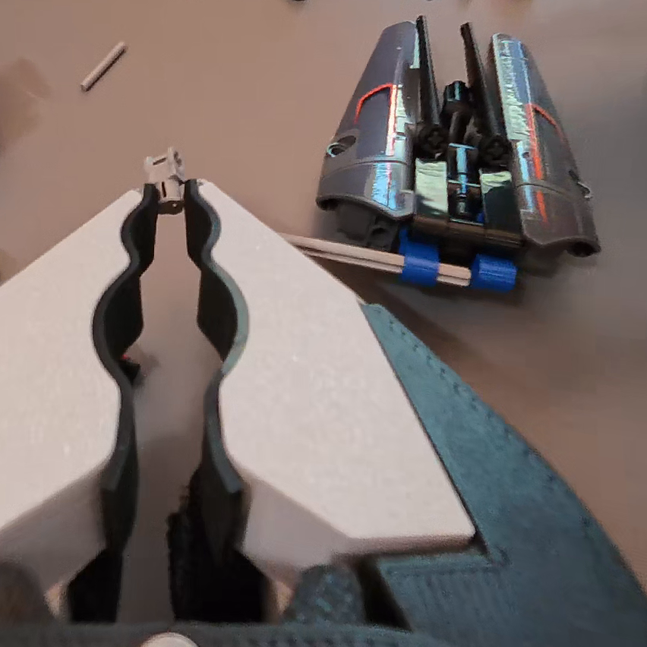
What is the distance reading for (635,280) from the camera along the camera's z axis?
199 millimetres

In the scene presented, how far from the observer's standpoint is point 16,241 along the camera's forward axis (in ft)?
0.570

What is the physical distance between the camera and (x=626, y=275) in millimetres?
199

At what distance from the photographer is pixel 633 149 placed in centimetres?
21.6

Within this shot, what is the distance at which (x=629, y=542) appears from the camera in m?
0.173

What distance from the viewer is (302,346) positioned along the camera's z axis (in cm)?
9.0

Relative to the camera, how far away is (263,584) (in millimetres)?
154

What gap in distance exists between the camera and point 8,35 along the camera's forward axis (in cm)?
20.1
